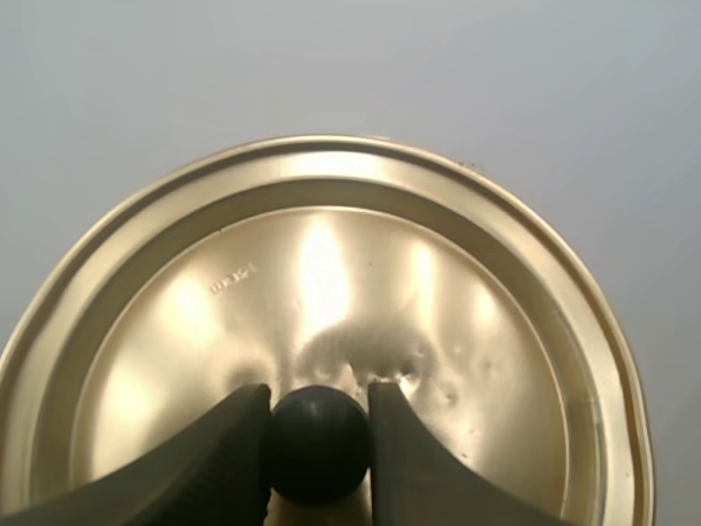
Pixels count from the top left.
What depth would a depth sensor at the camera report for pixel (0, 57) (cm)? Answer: 35.9 cm
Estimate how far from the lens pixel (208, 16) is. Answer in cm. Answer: 37.0 cm
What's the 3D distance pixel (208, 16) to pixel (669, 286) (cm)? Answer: 39.1 cm
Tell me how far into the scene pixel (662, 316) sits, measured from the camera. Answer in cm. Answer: 39.0 cm
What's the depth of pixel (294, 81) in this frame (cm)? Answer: 37.1 cm
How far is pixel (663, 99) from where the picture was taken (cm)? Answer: 37.4 cm
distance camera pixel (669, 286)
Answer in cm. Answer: 38.6 cm
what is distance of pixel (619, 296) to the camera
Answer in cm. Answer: 38.0 cm
